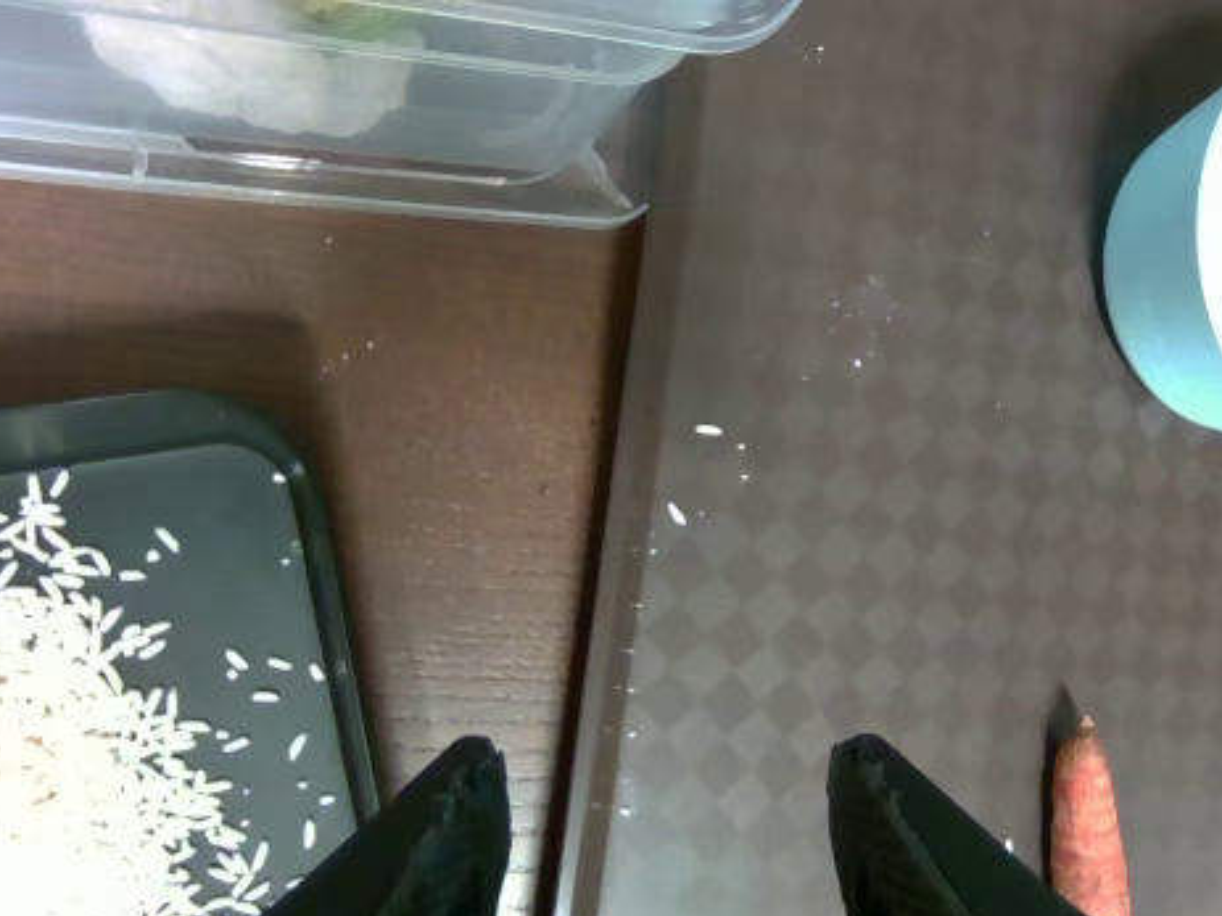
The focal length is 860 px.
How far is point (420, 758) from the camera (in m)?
0.211
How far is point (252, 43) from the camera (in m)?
0.146
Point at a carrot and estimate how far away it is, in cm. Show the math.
Pixel: (1091, 872)
Edge pixels: (1051, 841), (1121, 829)
Apparent size = √((1121 − 1051)² + (841 − 829)²) = 71 px
Actual size ≈ 2.1 cm
Depth = focal length × actual size ÷ apparent size = 860 × 2.1 ÷ 71 = 25.4 cm
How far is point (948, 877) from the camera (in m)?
0.064
